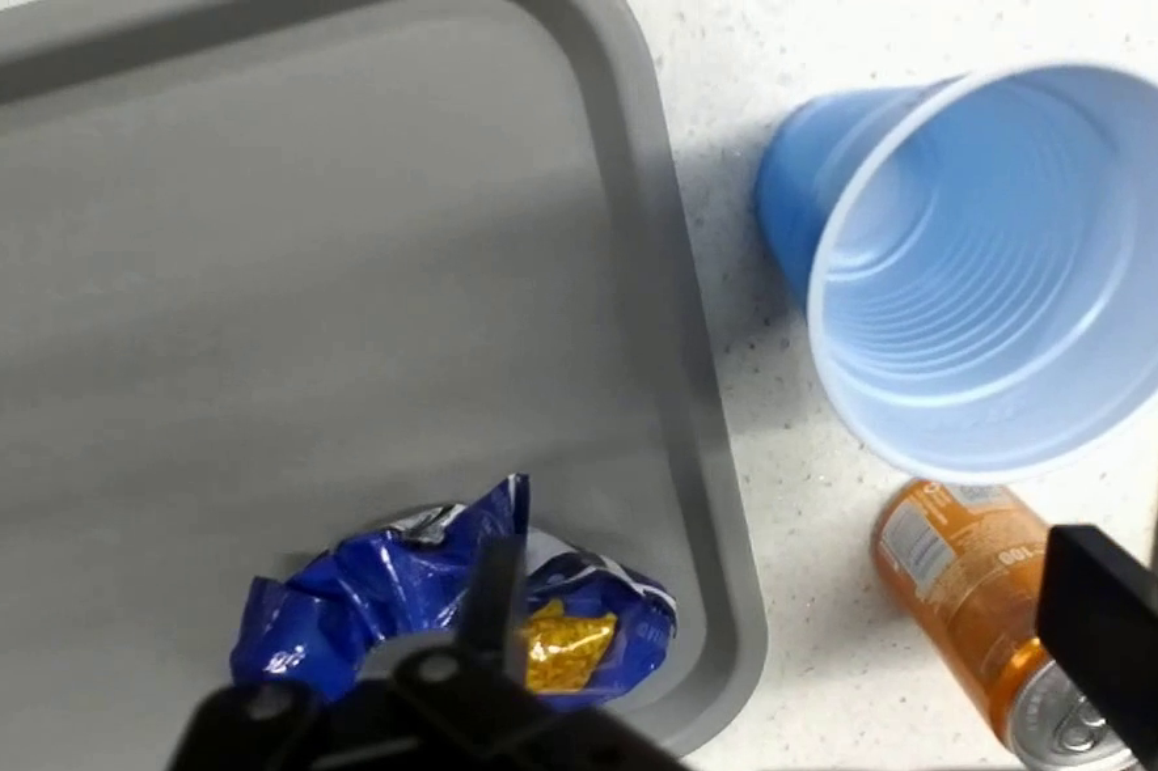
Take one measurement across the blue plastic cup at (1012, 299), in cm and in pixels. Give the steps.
True size ≈ 10.2 cm
Edges: (981, 75), (1037, 472)
Size in the image = √((1037 − 981)² + (472 − 75)²) = 401 px
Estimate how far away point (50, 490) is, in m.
0.31
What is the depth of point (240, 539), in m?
0.33
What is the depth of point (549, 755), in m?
0.09
